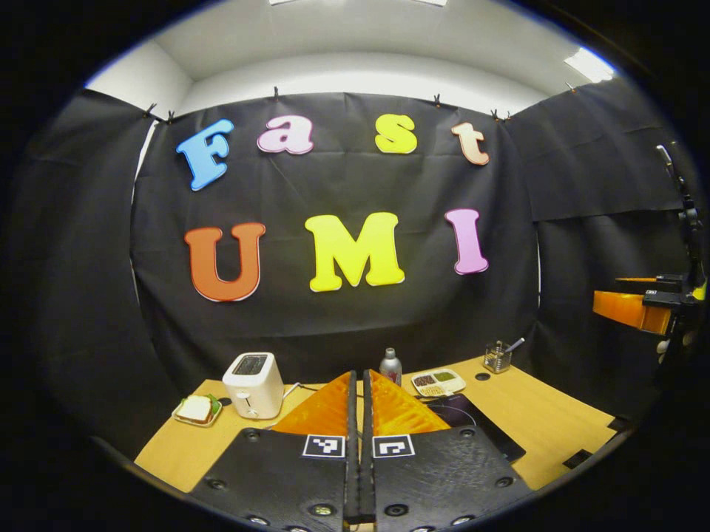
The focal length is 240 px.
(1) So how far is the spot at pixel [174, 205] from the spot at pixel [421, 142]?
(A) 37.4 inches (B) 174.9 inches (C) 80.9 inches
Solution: (A) 37.4 inches
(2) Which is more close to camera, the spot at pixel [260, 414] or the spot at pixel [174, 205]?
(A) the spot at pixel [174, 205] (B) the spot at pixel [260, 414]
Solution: (B) the spot at pixel [260, 414]
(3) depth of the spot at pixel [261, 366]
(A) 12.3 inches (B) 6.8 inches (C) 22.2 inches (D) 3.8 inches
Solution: (C) 22.2 inches
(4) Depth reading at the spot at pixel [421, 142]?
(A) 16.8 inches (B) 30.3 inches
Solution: (B) 30.3 inches
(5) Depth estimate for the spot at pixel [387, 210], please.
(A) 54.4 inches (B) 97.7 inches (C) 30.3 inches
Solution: (C) 30.3 inches
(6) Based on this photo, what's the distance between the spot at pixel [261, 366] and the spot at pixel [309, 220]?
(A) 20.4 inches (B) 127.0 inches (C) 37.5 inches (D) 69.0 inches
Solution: (A) 20.4 inches
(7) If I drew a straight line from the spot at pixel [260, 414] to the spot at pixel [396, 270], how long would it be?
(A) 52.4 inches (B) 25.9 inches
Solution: (B) 25.9 inches
